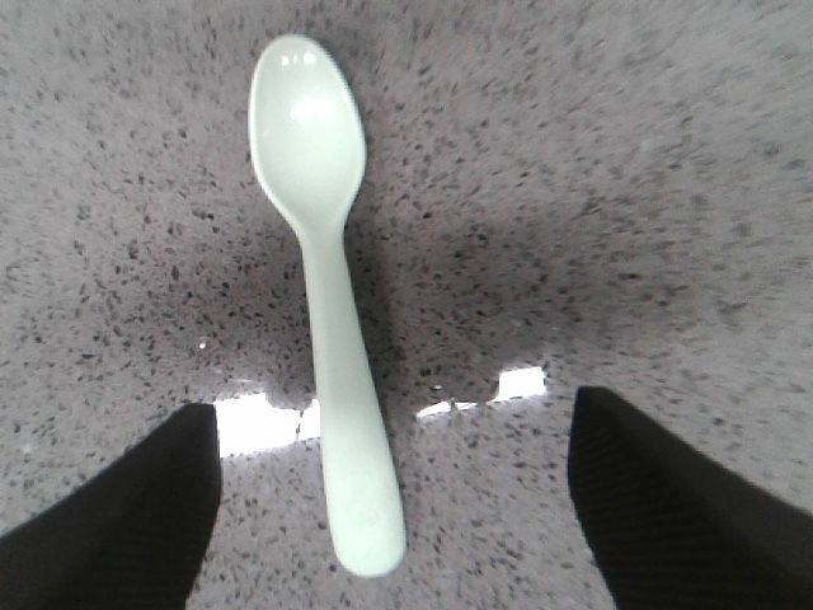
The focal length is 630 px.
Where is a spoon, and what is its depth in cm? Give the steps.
Position in the image: (333, 318)
Opposite edges: (295, 35), (355, 574)
Apparent size = √((355 − 295)² + (574 − 35)²) = 542 px
Real size ≈ 16.5 cm
Depth = focal length × real size ÷ apparent size = 630 × 16.5 ÷ 542 = 19.2 cm
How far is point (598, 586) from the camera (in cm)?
20.5
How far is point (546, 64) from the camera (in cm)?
19.8
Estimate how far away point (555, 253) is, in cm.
20.1
